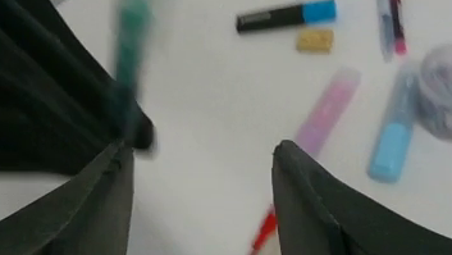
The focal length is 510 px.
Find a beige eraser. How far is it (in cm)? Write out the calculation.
Pixel: (315, 41)
Endpoints: (297, 40), (332, 40)
Apparent size = 332 - 297 = 35 px
Actual size ~ 3.3 cm
Distance = focal length * actual size / apparent size = 510 * 3.3 / 35 = 48.1 cm
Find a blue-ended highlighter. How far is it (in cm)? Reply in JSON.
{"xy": [387, 163], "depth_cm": 38.0}
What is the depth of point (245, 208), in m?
0.408
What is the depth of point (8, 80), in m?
0.145
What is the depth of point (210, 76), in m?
0.515
